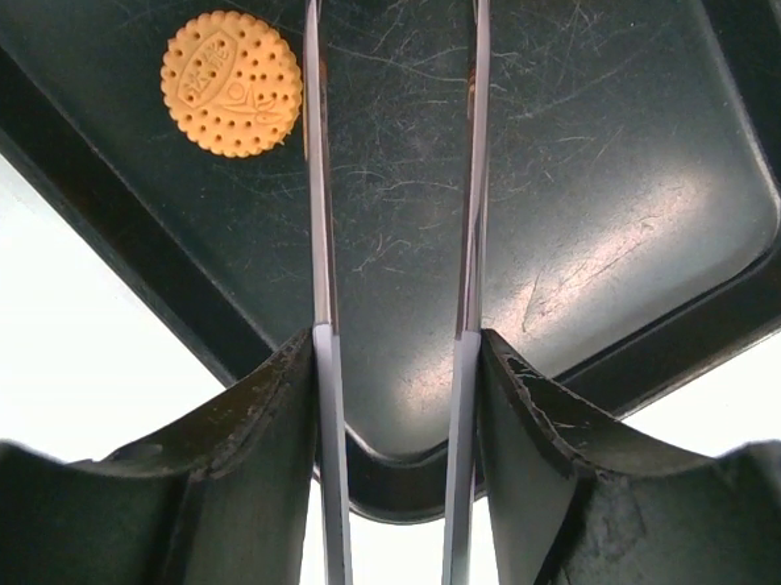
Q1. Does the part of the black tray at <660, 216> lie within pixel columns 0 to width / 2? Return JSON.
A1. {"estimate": "no"}

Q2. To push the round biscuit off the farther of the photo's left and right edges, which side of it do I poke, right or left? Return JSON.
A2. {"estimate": "left"}

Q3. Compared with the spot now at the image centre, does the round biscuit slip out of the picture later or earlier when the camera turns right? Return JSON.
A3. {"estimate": "earlier"}

